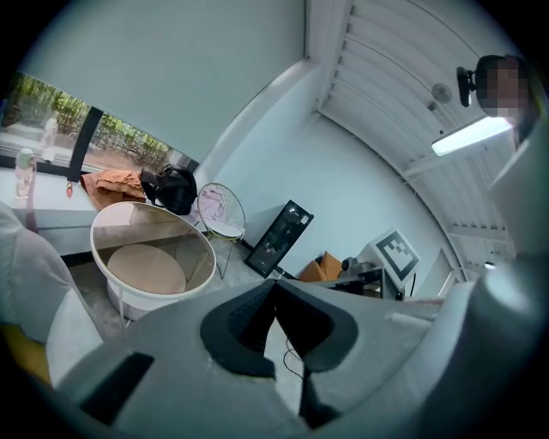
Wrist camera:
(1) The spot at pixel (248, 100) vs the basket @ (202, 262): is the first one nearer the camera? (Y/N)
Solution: N.
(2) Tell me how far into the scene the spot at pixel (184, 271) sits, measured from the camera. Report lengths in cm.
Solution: 71.0 centimetres.
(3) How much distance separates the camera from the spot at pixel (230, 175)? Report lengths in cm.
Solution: 127.4 centimetres.
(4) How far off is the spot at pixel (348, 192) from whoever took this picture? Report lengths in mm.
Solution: 2090 millimetres.
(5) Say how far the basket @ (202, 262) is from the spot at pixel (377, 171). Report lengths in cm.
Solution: 298.1 centimetres.
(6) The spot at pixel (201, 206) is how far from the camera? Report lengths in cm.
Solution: 90.9 centimetres.
